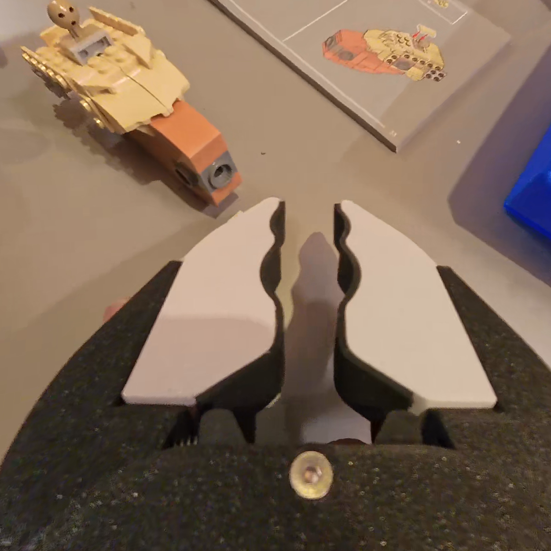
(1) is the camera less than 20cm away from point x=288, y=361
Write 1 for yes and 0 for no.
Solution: 1
